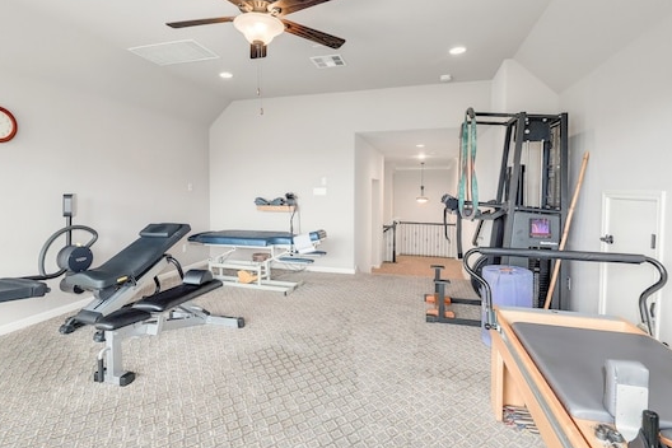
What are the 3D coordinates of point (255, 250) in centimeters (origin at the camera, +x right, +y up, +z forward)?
(-140, -44, 616)

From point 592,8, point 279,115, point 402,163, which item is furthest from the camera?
point 402,163

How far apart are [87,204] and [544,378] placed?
4446 mm

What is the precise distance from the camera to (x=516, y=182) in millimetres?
3540

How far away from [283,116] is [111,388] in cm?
454

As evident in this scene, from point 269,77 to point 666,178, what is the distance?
13.4 feet

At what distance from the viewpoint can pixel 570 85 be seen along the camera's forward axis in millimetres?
3859

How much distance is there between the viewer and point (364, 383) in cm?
246

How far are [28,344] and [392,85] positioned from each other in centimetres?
505

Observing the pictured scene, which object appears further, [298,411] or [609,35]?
[609,35]

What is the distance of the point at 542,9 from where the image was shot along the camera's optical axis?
10.1 feet

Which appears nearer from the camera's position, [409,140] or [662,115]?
[662,115]

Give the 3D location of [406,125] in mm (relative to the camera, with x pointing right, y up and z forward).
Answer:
(1012, 1439, 5343)

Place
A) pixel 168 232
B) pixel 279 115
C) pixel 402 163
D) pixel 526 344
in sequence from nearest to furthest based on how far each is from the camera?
pixel 526 344 < pixel 168 232 < pixel 279 115 < pixel 402 163

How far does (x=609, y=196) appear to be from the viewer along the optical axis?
3155 millimetres

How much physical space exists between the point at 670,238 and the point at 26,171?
5.10 metres

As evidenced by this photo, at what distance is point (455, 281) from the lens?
549cm

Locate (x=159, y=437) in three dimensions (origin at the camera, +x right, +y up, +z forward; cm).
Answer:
(-92, -111, 187)

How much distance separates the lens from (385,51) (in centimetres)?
394

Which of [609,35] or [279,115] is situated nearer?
[609,35]

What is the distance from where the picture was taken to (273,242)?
190 inches

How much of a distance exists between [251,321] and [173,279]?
2.25 metres

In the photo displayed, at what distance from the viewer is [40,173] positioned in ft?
11.1
